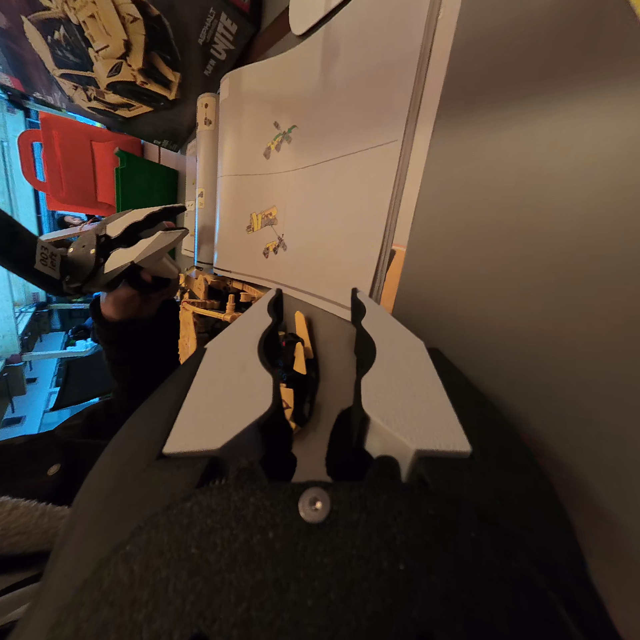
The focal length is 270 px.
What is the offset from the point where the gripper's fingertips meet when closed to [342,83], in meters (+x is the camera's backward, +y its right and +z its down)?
(-0.024, 0.016, -0.140)

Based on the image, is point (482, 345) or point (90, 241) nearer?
point (482, 345)

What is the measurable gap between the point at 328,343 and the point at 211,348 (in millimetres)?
115

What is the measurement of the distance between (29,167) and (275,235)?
1108mm

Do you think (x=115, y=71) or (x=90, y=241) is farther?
(x=115, y=71)

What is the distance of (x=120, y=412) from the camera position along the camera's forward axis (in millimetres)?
475

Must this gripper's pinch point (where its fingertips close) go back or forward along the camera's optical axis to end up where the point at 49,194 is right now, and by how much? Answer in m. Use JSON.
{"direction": "forward", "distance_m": 0.705}

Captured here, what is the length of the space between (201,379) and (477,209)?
0.420 ft

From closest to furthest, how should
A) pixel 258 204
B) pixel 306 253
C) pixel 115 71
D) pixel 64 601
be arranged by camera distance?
pixel 64 601
pixel 306 253
pixel 258 204
pixel 115 71

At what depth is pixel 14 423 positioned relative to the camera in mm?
4806

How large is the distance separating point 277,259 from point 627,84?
0.21 metres

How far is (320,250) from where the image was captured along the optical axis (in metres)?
0.20

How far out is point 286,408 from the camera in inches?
7.75

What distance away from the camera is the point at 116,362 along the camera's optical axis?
16.47 inches

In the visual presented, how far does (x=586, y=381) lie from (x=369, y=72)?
0.19 m

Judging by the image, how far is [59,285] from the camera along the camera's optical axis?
31.1 centimetres

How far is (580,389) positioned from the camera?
0.09 m

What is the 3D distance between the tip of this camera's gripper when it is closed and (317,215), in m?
0.08

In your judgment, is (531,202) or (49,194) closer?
(531,202)

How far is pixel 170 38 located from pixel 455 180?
0.35 m

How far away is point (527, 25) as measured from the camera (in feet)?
0.33

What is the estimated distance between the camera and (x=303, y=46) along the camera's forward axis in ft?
0.68

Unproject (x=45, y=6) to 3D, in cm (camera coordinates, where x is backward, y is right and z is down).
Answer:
(-26.2, -26.9, -30.6)

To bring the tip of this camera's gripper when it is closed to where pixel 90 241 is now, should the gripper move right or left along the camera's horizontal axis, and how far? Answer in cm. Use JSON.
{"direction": "left", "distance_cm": 26.5}

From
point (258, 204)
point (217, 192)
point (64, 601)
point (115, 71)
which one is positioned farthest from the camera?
point (115, 71)

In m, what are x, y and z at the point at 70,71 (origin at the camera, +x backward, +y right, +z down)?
(-0.350, -0.326, -0.324)

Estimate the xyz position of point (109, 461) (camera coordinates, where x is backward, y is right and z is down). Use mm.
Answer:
(-60, -47, 32)
